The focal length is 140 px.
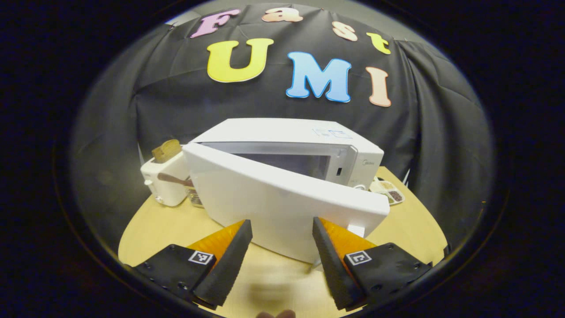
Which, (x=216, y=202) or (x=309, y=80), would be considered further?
(x=309, y=80)

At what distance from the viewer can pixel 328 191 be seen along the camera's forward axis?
146mm

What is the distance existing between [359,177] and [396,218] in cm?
33.2

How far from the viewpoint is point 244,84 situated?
577mm

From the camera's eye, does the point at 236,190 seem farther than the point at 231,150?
No

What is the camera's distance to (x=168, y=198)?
34.5cm

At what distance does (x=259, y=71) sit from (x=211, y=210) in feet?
2.311

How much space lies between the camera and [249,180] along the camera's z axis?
0.575ft

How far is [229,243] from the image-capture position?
0.094 metres

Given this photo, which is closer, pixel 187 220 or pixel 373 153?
pixel 373 153

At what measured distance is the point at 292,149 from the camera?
0.282 meters

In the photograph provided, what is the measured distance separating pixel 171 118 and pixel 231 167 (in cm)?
71.7

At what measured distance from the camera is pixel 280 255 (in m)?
0.284

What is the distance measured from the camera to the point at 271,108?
2.170ft

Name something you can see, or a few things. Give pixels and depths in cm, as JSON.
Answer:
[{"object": "half-open microwave door", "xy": [282, 207], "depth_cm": 17.3}]

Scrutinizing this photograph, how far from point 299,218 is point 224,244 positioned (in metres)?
0.106

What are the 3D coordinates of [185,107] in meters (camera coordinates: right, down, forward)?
(-0.517, -0.325, 0.551)

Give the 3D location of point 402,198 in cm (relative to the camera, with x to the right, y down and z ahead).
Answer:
(53.6, 18.8, 45.2)
